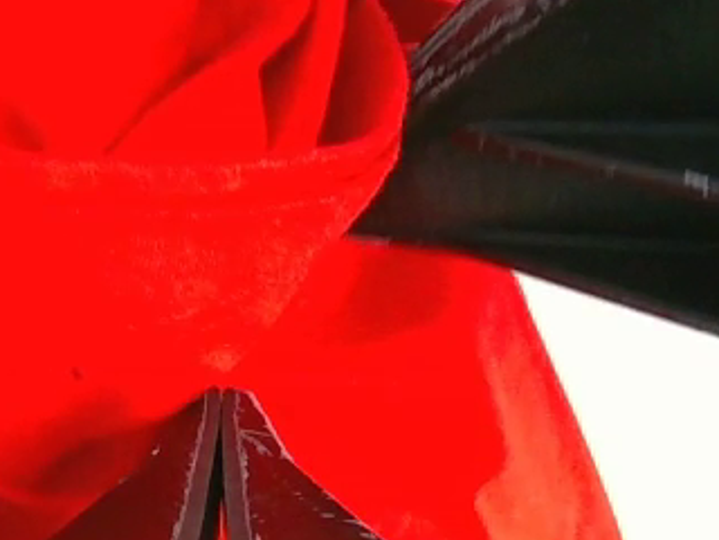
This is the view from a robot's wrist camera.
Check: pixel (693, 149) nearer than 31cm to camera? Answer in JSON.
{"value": true}

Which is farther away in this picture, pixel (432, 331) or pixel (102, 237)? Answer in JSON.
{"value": "pixel (432, 331)"}

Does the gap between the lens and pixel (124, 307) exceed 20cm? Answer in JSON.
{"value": false}

